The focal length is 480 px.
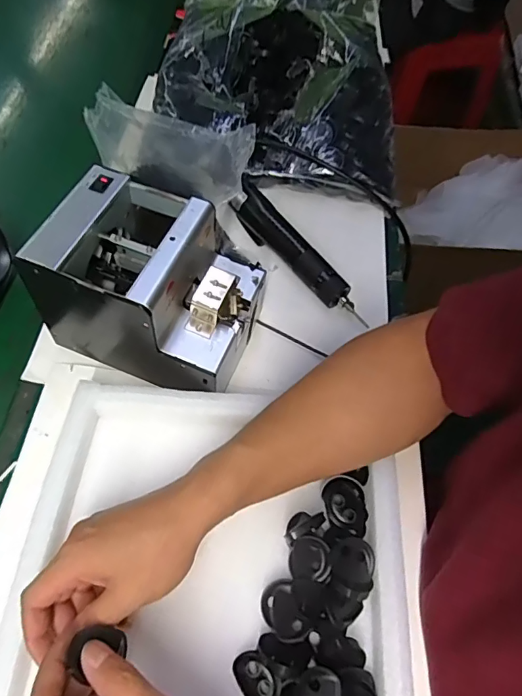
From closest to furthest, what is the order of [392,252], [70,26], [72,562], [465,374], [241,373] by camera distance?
[72,562]
[465,374]
[241,373]
[392,252]
[70,26]

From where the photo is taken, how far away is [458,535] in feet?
1.189

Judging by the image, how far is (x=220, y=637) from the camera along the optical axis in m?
0.363

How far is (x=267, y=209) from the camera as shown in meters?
0.557

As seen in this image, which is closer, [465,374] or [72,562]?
[72,562]

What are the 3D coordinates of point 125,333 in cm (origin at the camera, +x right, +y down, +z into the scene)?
(-13.8, -1.5, 47.9)

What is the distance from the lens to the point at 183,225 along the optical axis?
39.8 centimetres

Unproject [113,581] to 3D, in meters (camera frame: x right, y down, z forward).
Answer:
(-0.097, 0.151, 0.313)

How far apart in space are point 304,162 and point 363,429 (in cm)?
36.6

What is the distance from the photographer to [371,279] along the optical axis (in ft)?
1.829

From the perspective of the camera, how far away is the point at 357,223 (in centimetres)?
61.0

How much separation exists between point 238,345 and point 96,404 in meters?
0.141

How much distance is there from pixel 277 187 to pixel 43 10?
0.739 metres

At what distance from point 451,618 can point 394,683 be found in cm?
5.8

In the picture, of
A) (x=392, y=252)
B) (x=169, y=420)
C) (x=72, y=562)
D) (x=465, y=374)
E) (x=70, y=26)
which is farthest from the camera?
(x=70, y=26)

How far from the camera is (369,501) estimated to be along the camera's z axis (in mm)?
400

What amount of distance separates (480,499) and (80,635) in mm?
274

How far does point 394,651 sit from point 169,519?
0.179 m

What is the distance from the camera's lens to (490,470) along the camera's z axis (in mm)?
336

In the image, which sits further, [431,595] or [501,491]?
[431,595]

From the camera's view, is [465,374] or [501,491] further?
[465,374]

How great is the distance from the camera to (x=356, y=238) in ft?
1.945

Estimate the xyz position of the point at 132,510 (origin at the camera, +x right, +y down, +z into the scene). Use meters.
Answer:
(-0.090, 0.112, 0.333)
